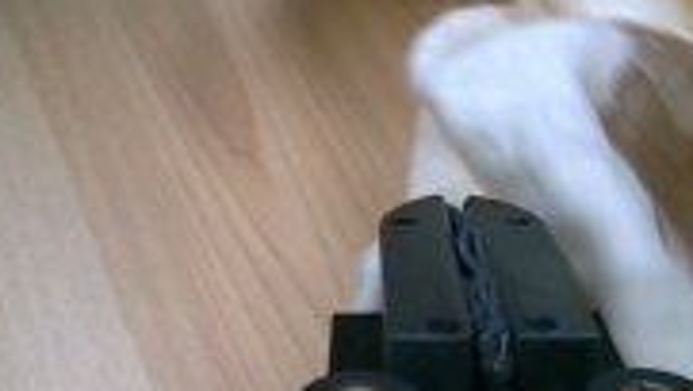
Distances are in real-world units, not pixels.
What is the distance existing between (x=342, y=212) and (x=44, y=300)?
65mm

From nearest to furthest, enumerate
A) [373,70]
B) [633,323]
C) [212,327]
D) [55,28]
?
[633,323] → [212,327] → [373,70] → [55,28]

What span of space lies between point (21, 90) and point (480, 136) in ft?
0.429

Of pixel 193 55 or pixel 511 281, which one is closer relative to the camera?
pixel 511 281

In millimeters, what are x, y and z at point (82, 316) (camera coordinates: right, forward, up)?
(-54, 173, -25)

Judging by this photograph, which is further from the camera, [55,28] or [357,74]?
[55,28]

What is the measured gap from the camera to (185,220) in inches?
7.19

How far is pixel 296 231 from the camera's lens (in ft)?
0.580

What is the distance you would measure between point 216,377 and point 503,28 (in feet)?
0.278

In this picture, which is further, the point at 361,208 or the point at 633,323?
the point at 361,208

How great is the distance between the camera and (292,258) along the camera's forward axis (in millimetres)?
173

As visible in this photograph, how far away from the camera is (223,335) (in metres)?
0.166

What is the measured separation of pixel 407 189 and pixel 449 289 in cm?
9.2

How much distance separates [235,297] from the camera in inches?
6.69

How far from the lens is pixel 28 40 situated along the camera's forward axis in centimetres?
22.2

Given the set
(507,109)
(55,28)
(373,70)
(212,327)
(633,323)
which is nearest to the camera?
(633,323)

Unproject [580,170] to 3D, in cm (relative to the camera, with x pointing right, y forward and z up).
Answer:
(3.4, 11.9, 0.4)

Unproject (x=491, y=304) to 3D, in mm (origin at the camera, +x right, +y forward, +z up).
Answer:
(14, 82, -11)

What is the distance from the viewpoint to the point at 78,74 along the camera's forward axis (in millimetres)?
212

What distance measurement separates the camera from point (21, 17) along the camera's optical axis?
0.227m

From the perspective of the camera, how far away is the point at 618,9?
0.148m

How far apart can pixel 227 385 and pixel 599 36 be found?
0.304ft

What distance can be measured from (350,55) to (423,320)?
0.438ft
